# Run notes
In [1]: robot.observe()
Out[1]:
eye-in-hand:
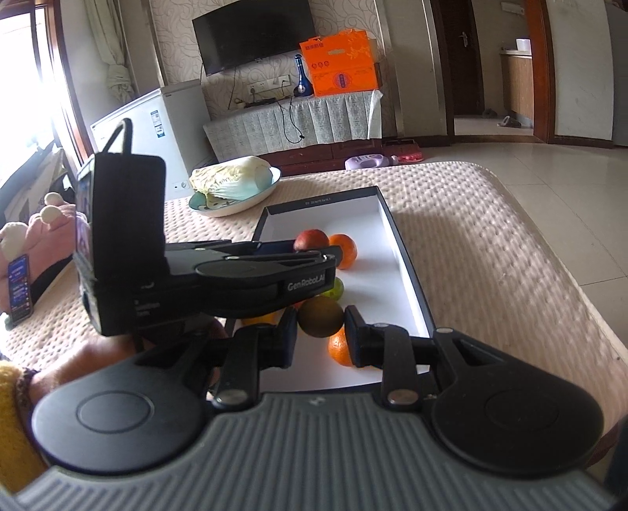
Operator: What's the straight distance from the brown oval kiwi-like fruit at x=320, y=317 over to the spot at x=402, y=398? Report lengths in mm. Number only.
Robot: 75
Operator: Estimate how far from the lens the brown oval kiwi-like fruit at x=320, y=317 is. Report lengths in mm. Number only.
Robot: 128
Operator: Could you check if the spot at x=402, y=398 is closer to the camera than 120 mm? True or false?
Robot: true
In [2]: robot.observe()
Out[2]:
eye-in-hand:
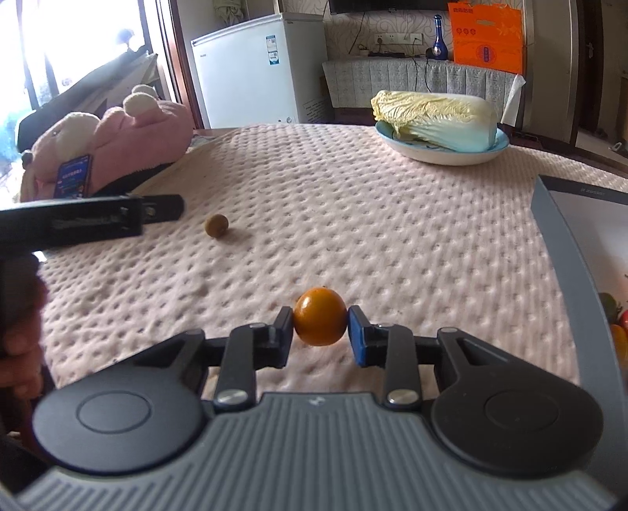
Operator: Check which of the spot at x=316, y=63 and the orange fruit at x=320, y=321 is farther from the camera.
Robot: spot at x=316, y=63
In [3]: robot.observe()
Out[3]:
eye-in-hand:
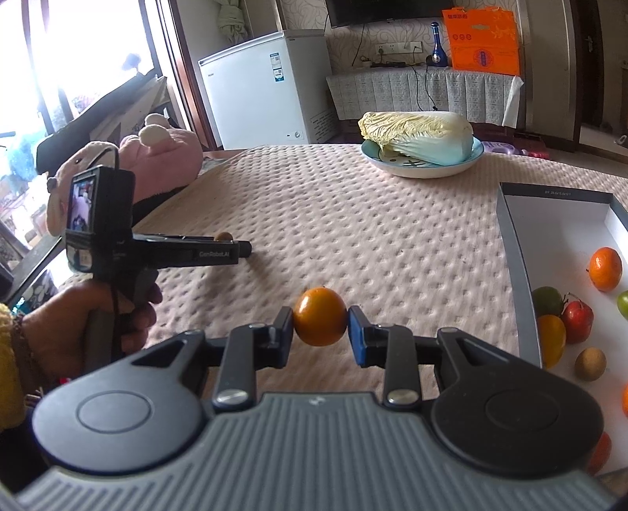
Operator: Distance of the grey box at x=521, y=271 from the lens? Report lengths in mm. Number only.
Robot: 184
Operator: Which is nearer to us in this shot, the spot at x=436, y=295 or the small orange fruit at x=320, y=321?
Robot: small orange fruit at x=320, y=321
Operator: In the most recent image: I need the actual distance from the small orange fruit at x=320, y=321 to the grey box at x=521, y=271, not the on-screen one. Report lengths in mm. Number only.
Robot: 167
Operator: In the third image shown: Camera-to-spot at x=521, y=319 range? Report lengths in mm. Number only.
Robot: 174
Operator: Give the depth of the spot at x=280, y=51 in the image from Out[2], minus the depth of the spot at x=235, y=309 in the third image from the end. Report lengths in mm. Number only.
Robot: 1352
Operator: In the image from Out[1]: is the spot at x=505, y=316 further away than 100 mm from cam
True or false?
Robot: true
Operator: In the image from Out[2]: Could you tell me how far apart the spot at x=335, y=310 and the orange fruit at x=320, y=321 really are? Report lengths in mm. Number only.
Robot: 8
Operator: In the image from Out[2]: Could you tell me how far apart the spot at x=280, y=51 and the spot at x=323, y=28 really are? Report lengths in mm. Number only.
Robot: 547
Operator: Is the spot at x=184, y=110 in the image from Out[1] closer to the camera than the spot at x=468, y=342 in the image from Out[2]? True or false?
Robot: false
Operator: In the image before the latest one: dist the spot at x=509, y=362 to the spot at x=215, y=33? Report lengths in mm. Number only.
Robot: 2210
